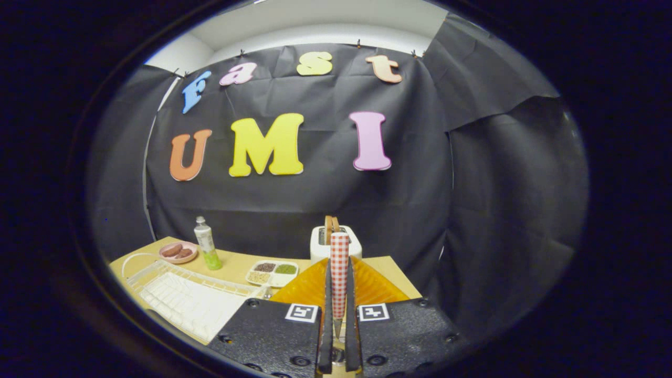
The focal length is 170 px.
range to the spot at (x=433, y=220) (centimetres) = 74.6
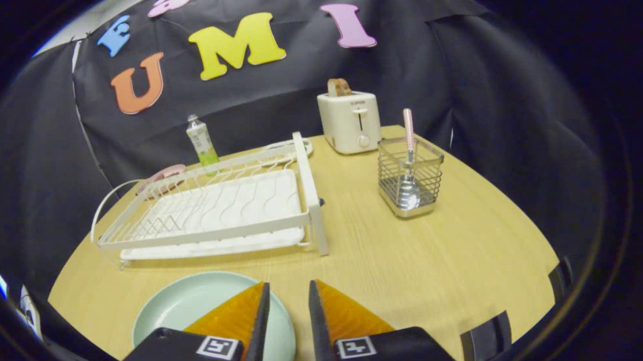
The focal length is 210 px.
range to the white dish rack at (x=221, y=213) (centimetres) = 34.9
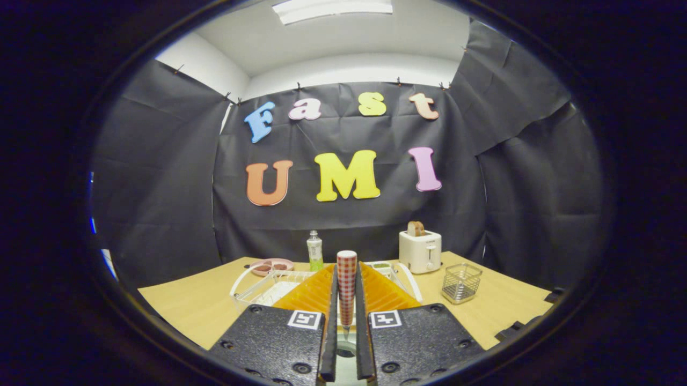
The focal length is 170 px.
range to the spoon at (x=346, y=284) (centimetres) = 10.6
